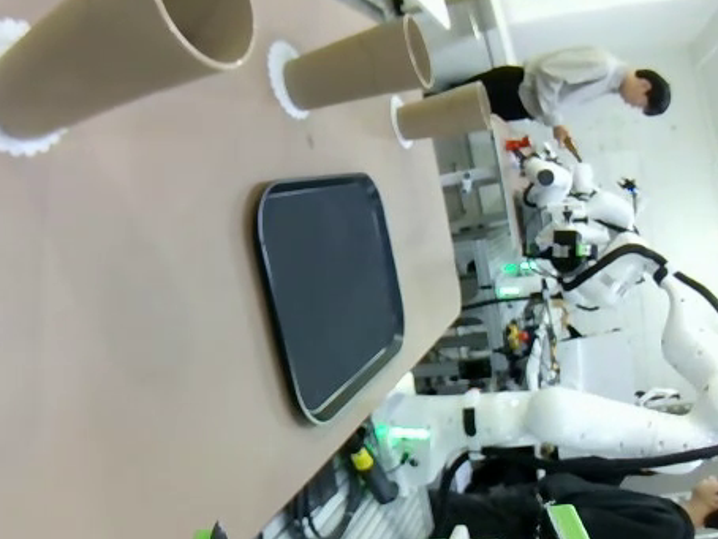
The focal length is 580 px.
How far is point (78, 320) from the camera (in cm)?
34.8
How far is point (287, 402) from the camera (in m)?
0.570
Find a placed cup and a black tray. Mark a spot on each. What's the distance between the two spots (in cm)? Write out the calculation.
Placed cup: pixel (383, 60), depth ≈ 57.7 cm
Black tray: pixel (324, 250), depth ≈ 67.5 cm
Difference in the image plane ≈ 20.8 cm
Depth difference = 67.5 − 57.7 = 9.8 cm
Distance = √(difference in the image plane² + depth difference²) = √(20.8² + 9.8²) = 23.0 cm
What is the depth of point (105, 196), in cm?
37.7
